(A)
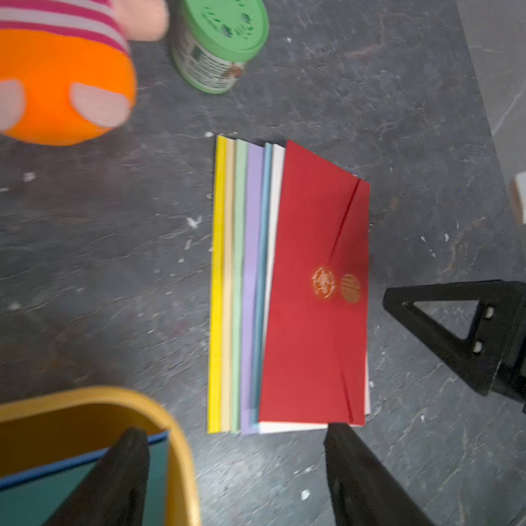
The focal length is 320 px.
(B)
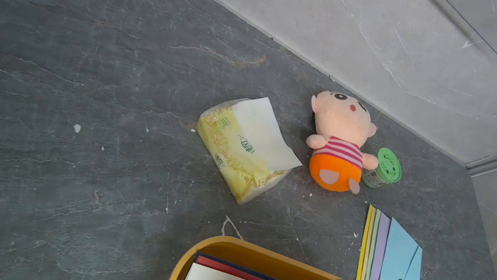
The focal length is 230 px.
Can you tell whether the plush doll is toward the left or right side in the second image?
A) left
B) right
B) right
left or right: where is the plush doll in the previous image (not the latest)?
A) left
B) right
A) left
